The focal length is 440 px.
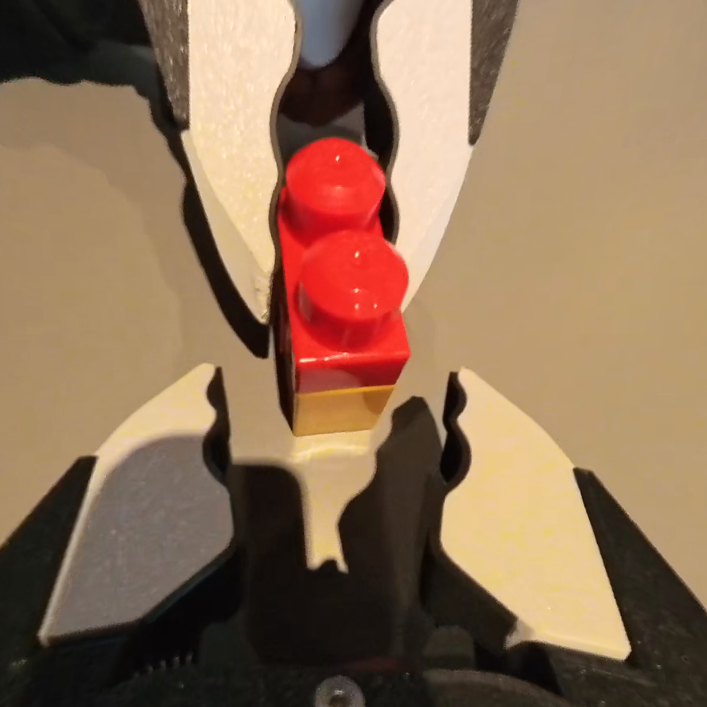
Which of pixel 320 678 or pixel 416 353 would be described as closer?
pixel 320 678

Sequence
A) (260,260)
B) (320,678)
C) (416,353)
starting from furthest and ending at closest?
(416,353) > (260,260) > (320,678)

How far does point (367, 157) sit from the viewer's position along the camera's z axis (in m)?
0.12

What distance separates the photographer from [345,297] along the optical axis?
10.4cm

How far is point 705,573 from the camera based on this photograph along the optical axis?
0.523ft

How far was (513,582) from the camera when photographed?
0.208ft

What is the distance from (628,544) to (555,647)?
0.03 meters

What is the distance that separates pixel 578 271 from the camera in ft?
0.73

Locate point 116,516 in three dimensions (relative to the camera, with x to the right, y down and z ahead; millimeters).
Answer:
(-40, 28, 71)

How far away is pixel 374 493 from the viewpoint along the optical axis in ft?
0.52

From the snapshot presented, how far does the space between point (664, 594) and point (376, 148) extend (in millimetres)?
141

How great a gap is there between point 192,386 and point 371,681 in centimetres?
7.9

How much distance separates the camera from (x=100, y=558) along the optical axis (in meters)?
0.06

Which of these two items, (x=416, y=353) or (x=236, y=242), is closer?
(x=236, y=242)

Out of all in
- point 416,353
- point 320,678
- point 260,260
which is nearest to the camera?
point 320,678

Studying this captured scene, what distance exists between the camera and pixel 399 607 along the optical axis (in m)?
0.14

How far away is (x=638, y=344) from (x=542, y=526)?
0.550 feet

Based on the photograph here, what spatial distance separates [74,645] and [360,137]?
0.815 feet

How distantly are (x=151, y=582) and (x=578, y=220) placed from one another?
0.25 meters

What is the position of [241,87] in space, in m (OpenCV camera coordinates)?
(-0.030, -0.068, 0.121)

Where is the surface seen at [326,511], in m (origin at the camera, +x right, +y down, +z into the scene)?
(-0.010, 0.056, 0.151)

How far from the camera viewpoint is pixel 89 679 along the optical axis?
0.160ft
